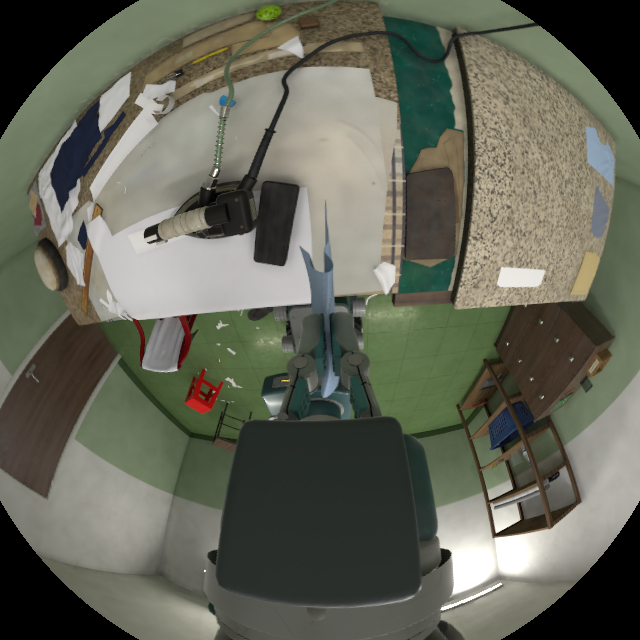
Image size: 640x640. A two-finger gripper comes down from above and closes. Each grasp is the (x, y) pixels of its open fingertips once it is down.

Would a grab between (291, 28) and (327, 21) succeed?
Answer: Yes

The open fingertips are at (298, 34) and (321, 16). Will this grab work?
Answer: No

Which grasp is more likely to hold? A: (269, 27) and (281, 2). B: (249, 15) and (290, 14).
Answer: B

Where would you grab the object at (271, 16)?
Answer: [[252, 19], [286, 10]]

